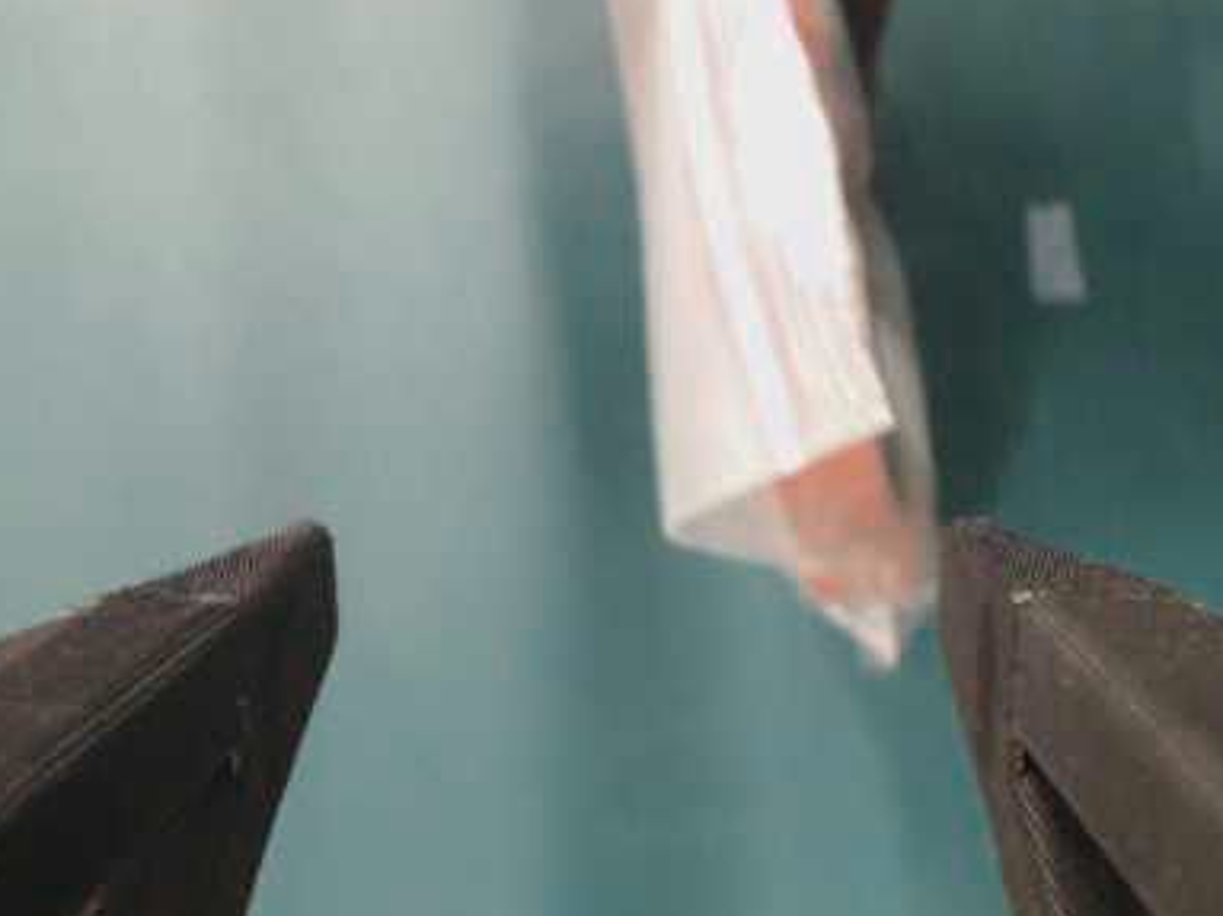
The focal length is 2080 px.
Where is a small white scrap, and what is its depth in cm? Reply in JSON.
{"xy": [1052, 253], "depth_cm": 39.1}
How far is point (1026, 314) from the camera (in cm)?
38.9
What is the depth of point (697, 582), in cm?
38.8
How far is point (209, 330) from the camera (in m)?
0.416
